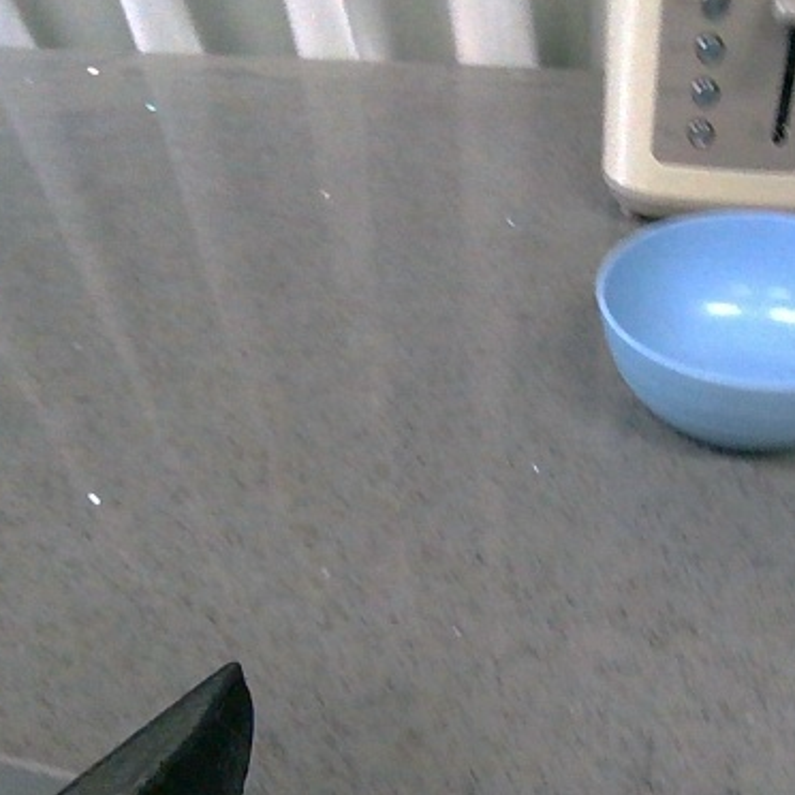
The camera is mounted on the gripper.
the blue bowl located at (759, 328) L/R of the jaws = right
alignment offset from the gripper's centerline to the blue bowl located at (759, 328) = 11 cm right and 6 cm down
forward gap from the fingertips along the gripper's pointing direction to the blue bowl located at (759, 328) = 32 cm
